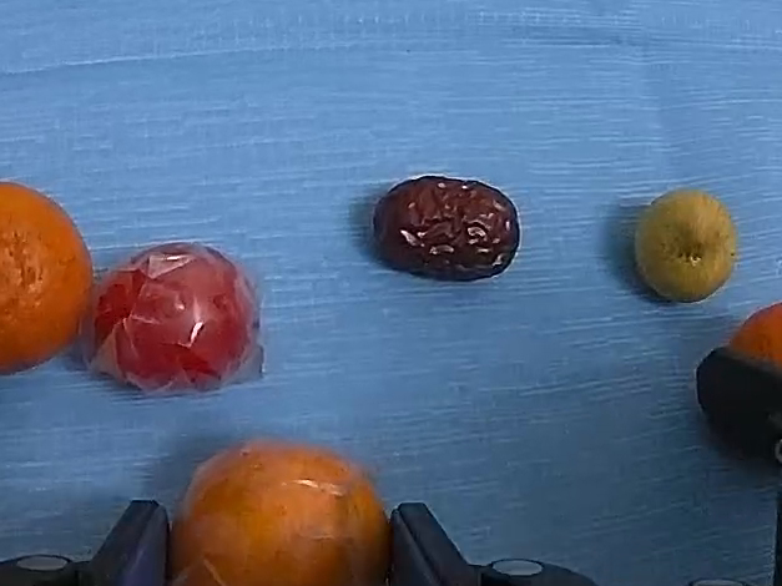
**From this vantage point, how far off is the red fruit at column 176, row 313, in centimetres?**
16.9 centimetres

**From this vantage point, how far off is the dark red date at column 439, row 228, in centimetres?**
19.8 centimetres

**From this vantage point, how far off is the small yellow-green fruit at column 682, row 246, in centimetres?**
20.3 centimetres

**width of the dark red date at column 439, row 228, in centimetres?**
2.2 centimetres

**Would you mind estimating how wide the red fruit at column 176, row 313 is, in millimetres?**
32 millimetres

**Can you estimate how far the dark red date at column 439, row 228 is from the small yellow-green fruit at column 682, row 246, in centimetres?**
6.0 centimetres

